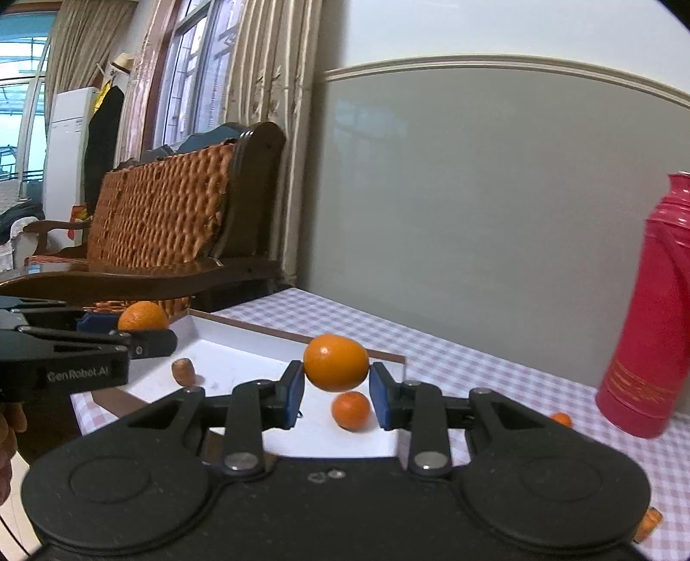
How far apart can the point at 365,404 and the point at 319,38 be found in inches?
34.44

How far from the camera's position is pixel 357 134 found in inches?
25.48

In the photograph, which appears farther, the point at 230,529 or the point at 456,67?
the point at 456,67

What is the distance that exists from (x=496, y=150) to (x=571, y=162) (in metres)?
0.140

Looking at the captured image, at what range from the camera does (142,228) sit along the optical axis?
93.4 centimetres

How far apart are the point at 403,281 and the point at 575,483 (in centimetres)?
61.0

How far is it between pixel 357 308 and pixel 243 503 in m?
0.682

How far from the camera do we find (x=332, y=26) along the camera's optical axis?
644 millimetres

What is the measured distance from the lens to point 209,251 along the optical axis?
2.219 feet

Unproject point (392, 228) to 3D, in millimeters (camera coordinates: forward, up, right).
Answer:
(638, 131, 108)

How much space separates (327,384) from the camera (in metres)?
0.135

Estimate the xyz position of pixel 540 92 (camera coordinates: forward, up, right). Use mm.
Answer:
(399, 352, 353)

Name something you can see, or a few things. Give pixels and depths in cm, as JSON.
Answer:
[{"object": "brown fruit", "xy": [183, 371], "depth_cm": 33.1}, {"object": "checked tablecloth", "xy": [474, 366], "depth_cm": 46.6}]

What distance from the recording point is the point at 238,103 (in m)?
0.743

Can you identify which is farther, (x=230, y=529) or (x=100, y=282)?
(x=100, y=282)

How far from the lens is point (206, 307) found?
25.59 inches

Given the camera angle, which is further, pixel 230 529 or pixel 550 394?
pixel 550 394

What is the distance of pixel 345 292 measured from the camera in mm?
738
